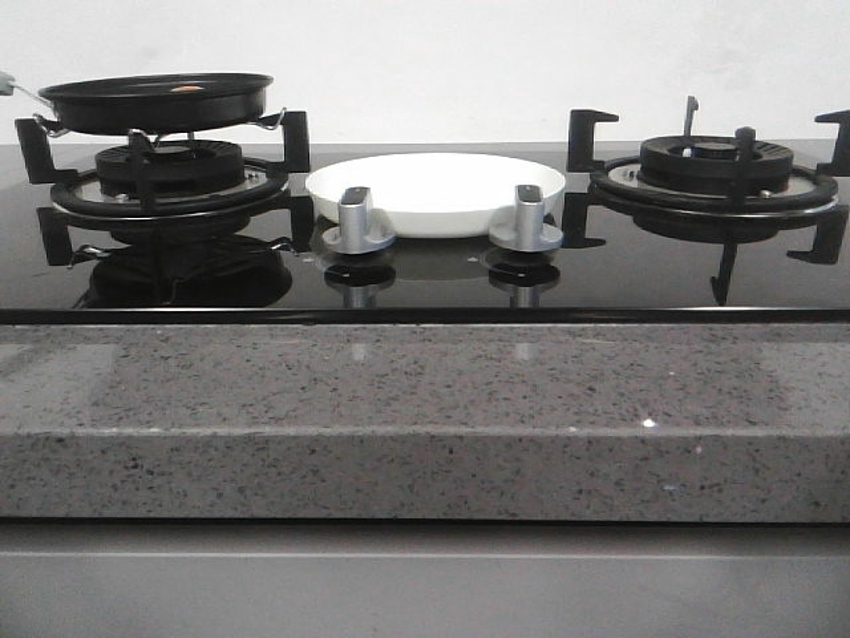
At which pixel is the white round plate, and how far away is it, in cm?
(482, 184), 53.7 cm
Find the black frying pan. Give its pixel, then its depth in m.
(132, 103), 0.429 m
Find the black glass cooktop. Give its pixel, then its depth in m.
(401, 234), 0.397 m
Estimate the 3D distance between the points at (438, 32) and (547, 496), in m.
0.64
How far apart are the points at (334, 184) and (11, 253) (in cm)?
58.6
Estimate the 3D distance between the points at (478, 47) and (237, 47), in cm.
27.9
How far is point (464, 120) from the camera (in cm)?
77.6
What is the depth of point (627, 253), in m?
0.83
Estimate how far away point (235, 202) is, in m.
0.47
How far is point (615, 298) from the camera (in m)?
0.85
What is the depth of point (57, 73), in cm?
77.1
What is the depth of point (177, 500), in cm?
24.6
